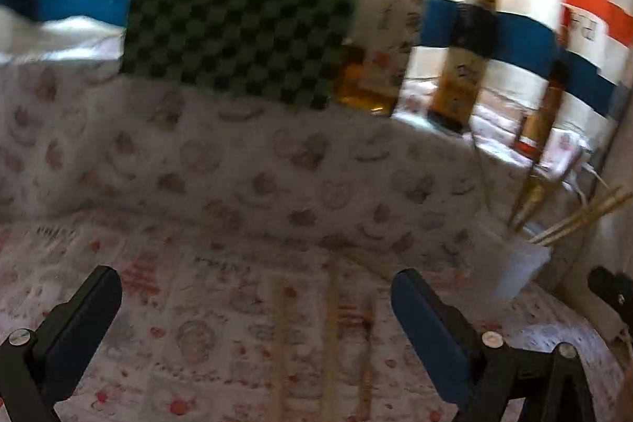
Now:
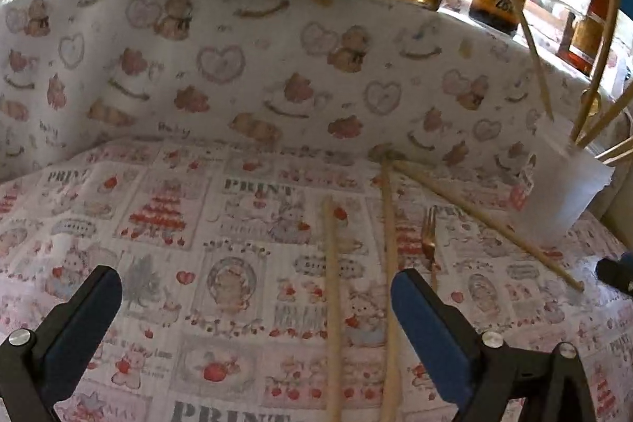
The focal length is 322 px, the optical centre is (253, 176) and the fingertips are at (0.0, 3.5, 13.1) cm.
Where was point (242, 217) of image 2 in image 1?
[207, 288]
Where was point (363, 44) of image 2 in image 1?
[323, 148]
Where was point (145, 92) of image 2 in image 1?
[133, 171]
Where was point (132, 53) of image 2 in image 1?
[127, 136]
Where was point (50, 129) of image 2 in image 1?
[43, 187]
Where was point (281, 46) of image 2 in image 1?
[253, 147]
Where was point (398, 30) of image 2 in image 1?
[353, 137]
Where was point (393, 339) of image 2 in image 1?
[330, 392]
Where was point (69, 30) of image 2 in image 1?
[74, 103]
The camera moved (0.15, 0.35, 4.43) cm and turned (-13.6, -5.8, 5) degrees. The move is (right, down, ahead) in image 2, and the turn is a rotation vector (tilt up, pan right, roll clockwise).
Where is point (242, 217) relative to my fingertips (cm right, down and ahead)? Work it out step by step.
Same point in image 1: (207, 288)
Lens distortion: small
Corrected for the turn = (207, 288) rotated by (13.6, 5.8, -5) degrees = (248, 209)
Shift in y = 209 - 217 = -8 px, too small to triangulate
Depth by eye ~ 21.9 cm
Right of the camera = (x - centre x) * depth / focal length = (242 - 253) * 21.9 / 322 = -0.7 cm
Down from the camera = (y - centre y) * depth / focal length = (217 - 176) * 21.9 / 322 = 2.8 cm
Offset = (right, down, depth) - fingertips = (-0.7, 2.8, 21.9) - (0.0, 3.5, 13.1) = (-0.7, -0.7, 8.8) cm
Between the fingers? no
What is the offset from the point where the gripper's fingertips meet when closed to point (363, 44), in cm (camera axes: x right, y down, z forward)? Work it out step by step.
Same point in image 1: (323, 148)
Lens distortion: too large to triangulate
Depth by eye ~ 21.9 cm
Right of the camera ~ 8.4 cm
Down from the camera ~ -10.0 cm
Offset = (right, down, depth) - fingertips = (8.4, -10.0, 21.9) - (0.0, 3.5, 13.1) = (8.4, -13.5, 8.8) cm
Between the fingers? no
